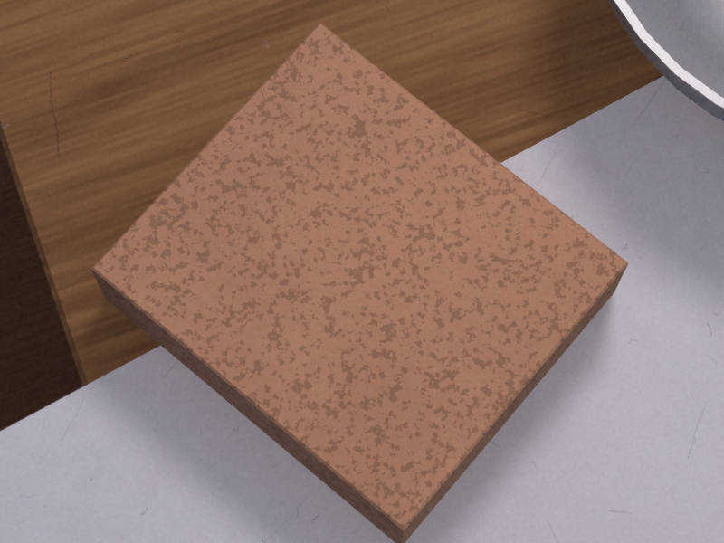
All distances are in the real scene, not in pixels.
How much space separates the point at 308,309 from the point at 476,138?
9.8 cm

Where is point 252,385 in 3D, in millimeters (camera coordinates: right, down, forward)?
(-34, 35, 553)

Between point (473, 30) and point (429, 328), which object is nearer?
point (429, 328)

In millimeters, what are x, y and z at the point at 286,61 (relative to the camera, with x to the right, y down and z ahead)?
(-25, -68, 585)

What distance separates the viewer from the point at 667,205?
1.997ft

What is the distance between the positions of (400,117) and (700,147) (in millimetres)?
110

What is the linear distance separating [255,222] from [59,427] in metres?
0.095

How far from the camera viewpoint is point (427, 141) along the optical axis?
0.577m

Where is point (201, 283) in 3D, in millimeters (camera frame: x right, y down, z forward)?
(-51, 4, 563)

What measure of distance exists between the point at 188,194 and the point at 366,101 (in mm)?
65

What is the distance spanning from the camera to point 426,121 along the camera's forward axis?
57.9 centimetres

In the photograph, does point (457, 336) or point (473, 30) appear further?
point (473, 30)

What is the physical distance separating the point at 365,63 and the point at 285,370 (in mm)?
106

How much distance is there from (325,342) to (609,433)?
10.1 cm

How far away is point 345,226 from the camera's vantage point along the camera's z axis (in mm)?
568

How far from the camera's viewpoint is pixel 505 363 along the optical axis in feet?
1.823

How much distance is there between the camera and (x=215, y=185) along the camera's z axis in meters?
0.572

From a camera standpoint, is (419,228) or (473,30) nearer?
(419,228)

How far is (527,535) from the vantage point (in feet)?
1.889

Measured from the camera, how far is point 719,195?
2.001 feet

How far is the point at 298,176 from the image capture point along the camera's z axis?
57.3cm
